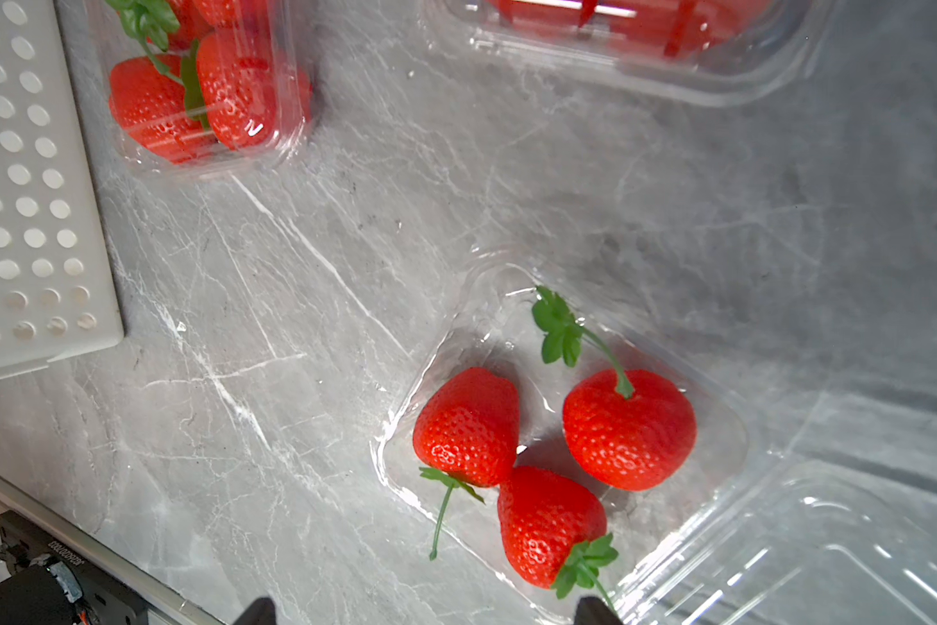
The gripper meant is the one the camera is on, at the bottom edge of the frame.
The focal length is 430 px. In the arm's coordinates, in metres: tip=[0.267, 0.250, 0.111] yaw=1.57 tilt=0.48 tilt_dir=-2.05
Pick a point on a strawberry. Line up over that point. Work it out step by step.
Strawberry: at (467, 430)
Going straight down, the gripper lands at: (517, 467)
Error right in the picture: about -0.017 m
Error up in the picture: about 0.016 m
Picture right, in the arm's axes = (cos(yaw), sin(yaw)) = (cos(1.57), sin(1.57)) = (0.001, 1.000)
Picture up, in the arm's axes = (-sin(yaw), cos(yaw)) = (-1.000, 0.001)
Move = error right * picture right + error up * picture up = -0.017 * (0.001, 1.000) + 0.016 * (-1.000, 0.001) = (-0.016, -0.017) m
Goal = tip + move = (0.267, 0.250) + (-0.016, -0.017) = (0.251, 0.233) m
Length of the move = sqrt((-0.016)^2 + (-0.017)^2) = 0.023 m
Lined up before moving (within 0.02 m)? 0.023 >= 0.02, so no
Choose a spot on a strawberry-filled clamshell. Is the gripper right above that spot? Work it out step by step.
Strawberry-filled clamshell: at (492, 337)
Going straight down, the gripper lands at: (517, 467)
Error right in the picture: about -0.017 m
Error up in the picture: about 0.043 m
Picture right, in the arm's axes = (cos(yaw), sin(yaw)) = (cos(1.57), sin(1.57)) = (0.001, 1.000)
Picture up, in the arm's axes = (-sin(yaw), cos(yaw)) = (-1.000, 0.001)
Move = error right * picture right + error up * picture up = -0.017 * (0.001, 1.000) + 0.043 * (-1.000, 0.001) = (-0.043, -0.017) m
Goal = tip + move = (0.267, 0.250) + (-0.043, -0.017) = (0.224, 0.233) m
Length of the move = sqrt((-0.043)^2 + (-0.017)^2) = 0.046 m
Lined up (within 0.02 m)? 0.046 >= 0.02, so no
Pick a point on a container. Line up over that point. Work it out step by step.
Container: at (757, 45)
Going straight down, the gripper lands at: (517, 467)
Error right in the picture: about 0.059 m
Error up in the picture: about 0.128 m
Picture right, in the arm's axes = (cos(yaw), sin(yaw)) = (cos(1.57), sin(1.57)) = (0.001, 1.000)
Picture up, in the arm's axes = (-sin(yaw), cos(yaw)) = (-1.000, 0.001)
Move = error right * picture right + error up * picture up = 0.059 * (0.001, 1.000) + 0.128 * (-1.000, 0.001) = (-0.128, 0.059) m
Goal = tip + move = (0.267, 0.250) + (-0.128, 0.059) = (0.139, 0.309) m
Length of the move = sqrt((-0.128)^2 + 0.059^2) = 0.141 m
Lined up before moving (within 0.02 m)? 0.141 >= 0.02, so no
